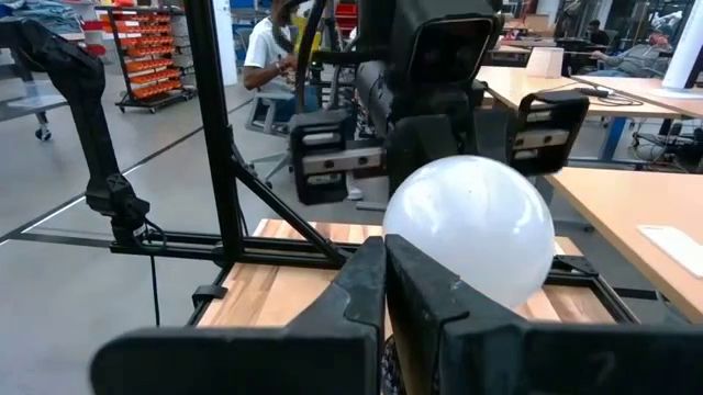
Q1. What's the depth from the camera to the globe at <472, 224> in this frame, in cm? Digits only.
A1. 13.4

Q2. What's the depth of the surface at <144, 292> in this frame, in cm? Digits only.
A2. 164.2

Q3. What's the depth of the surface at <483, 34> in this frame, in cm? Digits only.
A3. 19.3

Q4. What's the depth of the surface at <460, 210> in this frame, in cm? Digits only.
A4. 13.7

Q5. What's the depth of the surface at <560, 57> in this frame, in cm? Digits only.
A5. 233.7

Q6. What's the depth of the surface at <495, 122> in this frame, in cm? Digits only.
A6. 18.8

